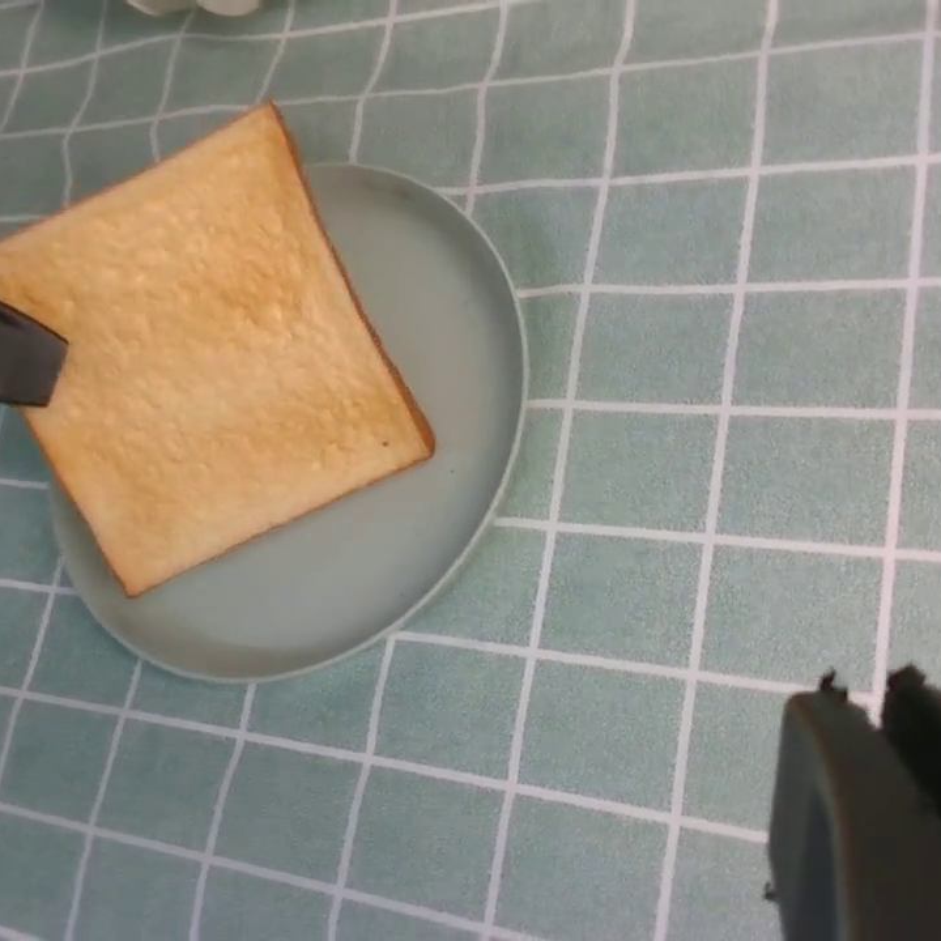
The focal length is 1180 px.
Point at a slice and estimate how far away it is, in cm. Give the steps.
Position in the image: (231, 413)
Edges: (114, 188), (282, 523)
Size in the image = sqrt((282 - 114)**2 + (523 - 188)**2) = 375 px
Physical size ~ 11.8 cm
Depth = focal length * physical size / size in the image = 1180 * 11.8 / 375 = 37.1 cm
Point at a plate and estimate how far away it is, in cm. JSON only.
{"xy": [296, 599], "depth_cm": 39.7}
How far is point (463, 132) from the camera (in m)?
0.433
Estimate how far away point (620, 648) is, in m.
0.350
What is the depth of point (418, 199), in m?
0.413
